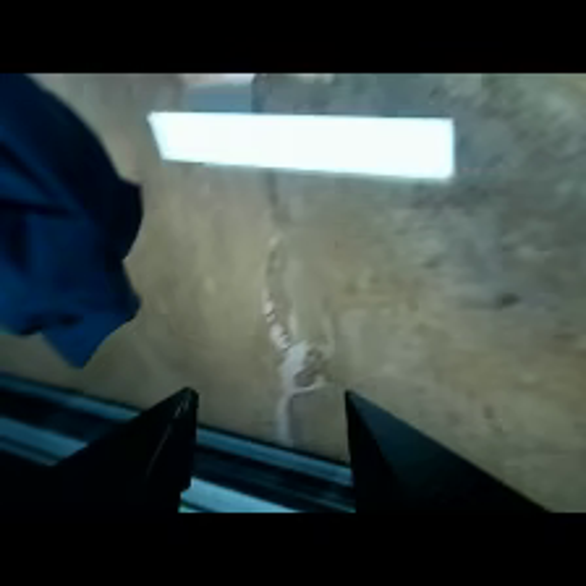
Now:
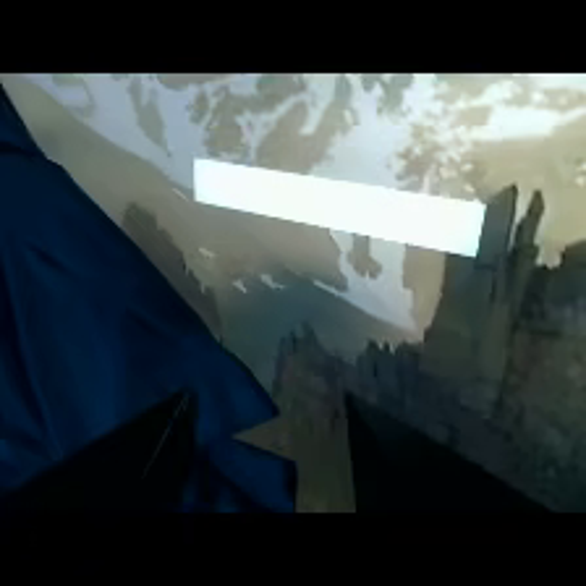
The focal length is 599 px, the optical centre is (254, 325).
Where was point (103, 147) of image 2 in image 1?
out of view
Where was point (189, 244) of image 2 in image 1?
out of view
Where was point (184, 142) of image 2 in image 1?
out of view
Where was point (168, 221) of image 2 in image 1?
out of view
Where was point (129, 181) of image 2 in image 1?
out of view
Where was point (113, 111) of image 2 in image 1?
out of view
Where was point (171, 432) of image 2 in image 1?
on the gripper
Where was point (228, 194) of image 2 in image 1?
out of view
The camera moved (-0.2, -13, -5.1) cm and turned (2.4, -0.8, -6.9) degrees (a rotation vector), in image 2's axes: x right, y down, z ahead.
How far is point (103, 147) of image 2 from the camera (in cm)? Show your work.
Match in image 1: out of view, so can't triangulate
Estimated depth ≈ 36.5 cm
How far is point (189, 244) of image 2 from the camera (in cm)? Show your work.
Match in image 1: out of view, so can't triangulate
Estimated depth ≈ 35.0 cm
